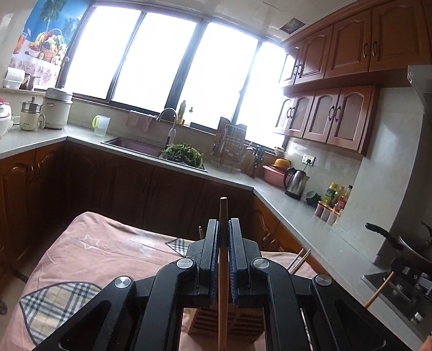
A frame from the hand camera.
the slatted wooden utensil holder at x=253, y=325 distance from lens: 29.1 cm
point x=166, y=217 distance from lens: 141.2 cm
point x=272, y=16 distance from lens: 136.0 cm
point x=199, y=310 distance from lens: 28.1 cm
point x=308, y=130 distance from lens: 138.9 cm
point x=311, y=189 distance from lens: 157.2 cm
